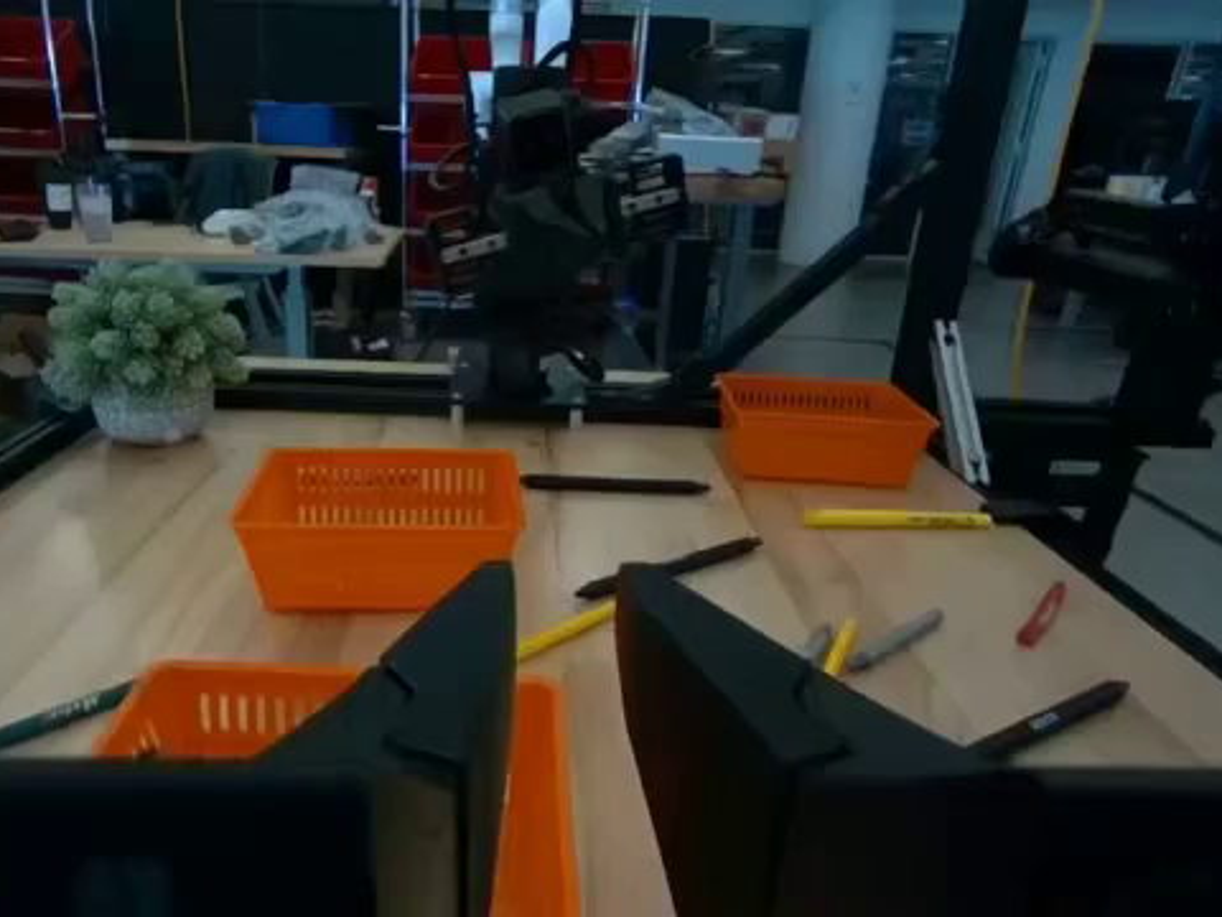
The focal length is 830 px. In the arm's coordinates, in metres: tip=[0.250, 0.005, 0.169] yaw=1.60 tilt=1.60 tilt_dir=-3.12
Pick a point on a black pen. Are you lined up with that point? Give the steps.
Black pen: at (1085, 704)
Going straight down, the gripper lands: below the image
Gap right in the image ≈ 0.276 m
Gap up in the image ≈ 0.236 m
Image right, in the arm's axes = (cos(yaw), sin(yaw)) = (cos(1.60), sin(1.60)) = (-0.029, 1.000)
Image up, in the arm's axes = (-sin(yaw), cos(yaw)) = (-1.000, -0.029)
Move = gap right * image right + gap up * image up = 0.276 * (-0.029, 1.000) + 0.236 * (-1.000, -0.029) = (-0.244, 0.269) m
Target = tip + move = (0.250, 0.005) + (-0.244, 0.269) = (0.006, 0.274) m
Distance to move = sqrt((-0.244)^2 + 0.269^2) = 0.363 m
Lined up (within 0.02 m)? 0.363 >= 0.02, so no
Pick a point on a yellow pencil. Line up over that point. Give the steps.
Yellow pencil: at (846, 627)
Going straight down, the gripper lands: below the image
Gap right in the image ≈ 0.183 m
Gap up in the image ≈ 0.298 m
Image right, in the arm's axes = (cos(yaw), sin(yaw)) = (cos(1.60), sin(1.60)) = (-0.029, 1.000)
Image up, in the arm's axes = (-sin(yaw), cos(yaw)) = (-1.000, -0.029)
Move = gap right * image right + gap up * image up = 0.183 * (-0.029, 1.000) + 0.298 * (-1.000, -0.029) = (-0.303, 0.174) m
Target = tip + move = (0.250, 0.005) + (-0.303, 0.174) = (-0.053, 0.179) m
Distance to move = sqrt((-0.303)^2 + 0.174^2) = 0.349 m
Lined up before moving (within 0.02 m)? 0.349 >= 0.02, so no
